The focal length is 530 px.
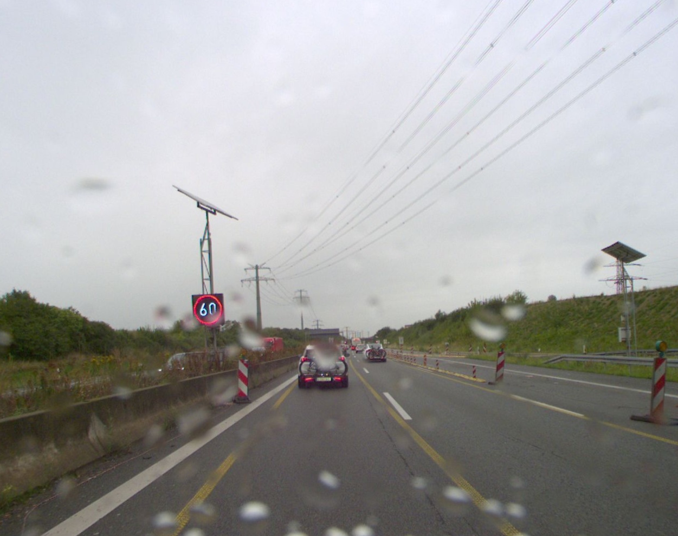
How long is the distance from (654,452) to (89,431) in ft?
24.8

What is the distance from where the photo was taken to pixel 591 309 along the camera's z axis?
194 feet

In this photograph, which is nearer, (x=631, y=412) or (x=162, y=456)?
(x=162, y=456)

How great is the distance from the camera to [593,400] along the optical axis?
13230mm

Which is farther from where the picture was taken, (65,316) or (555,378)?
(65,316)

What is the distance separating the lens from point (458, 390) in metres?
16.5

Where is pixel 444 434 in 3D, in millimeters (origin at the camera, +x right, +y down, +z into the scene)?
(1750, 2772, 8592)

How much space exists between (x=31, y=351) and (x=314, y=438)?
173 feet

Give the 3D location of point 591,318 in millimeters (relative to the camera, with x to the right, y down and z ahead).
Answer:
(27024, 5625, 57473)

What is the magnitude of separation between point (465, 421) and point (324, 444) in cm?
344

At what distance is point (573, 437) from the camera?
811cm

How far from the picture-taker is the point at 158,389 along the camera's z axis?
960 cm

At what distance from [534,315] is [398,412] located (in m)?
61.2

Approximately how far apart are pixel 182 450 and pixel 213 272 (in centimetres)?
1228

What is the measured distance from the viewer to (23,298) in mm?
57269

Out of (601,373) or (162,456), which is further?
(601,373)

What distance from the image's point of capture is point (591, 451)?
6.95 meters

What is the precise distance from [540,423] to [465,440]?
94.8 inches

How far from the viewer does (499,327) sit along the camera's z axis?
7334cm

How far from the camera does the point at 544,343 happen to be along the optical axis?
5848 cm

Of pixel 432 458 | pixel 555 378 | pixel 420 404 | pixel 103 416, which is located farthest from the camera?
pixel 555 378

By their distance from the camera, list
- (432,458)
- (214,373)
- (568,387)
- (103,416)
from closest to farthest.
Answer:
(432,458), (103,416), (214,373), (568,387)

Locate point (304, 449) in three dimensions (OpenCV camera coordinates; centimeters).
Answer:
(-53, 267, 749)
